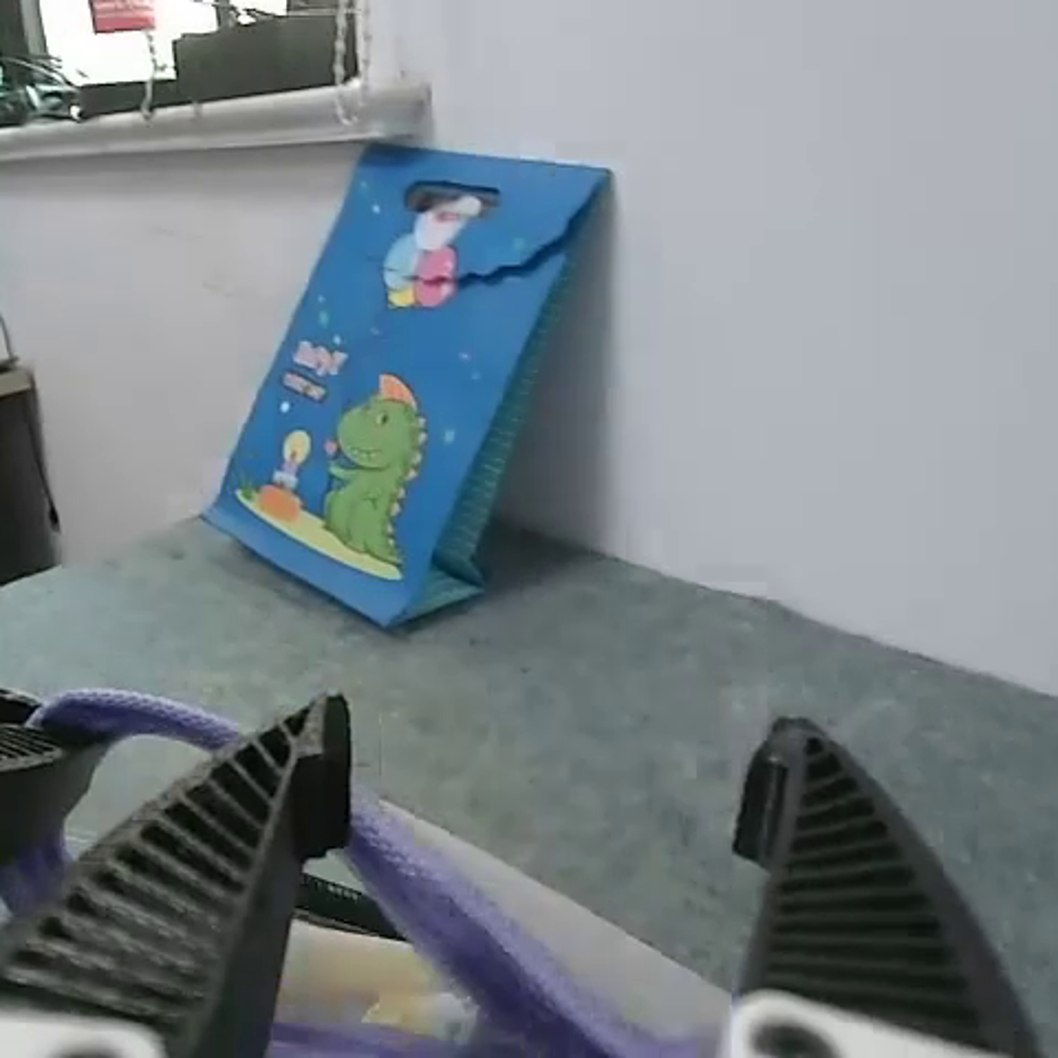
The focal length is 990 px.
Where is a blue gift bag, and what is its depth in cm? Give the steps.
Location: (362, 474)
Edges: (329, 594), (465, 154)
Apparent size = √((465 − 329)² + (594 − 154)²) = 461 px
True size ≈ 26.2 cm
Distance from the camera = focal length × true size ÷ apparent size = 990 × 26.2 ÷ 461 = 56.3 cm
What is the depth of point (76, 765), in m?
0.182
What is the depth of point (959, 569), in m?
0.448
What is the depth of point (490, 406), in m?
0.521
